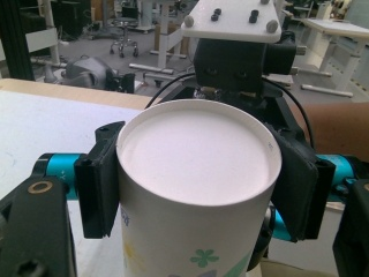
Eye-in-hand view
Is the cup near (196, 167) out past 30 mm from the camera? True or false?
true

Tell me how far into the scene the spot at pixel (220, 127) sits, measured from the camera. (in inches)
~3.9 in

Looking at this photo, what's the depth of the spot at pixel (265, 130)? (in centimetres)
~9.4 cm

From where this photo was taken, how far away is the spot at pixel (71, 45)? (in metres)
~3.299 m

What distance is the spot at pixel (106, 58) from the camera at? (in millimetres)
~2943 mm

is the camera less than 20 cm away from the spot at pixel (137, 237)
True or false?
true

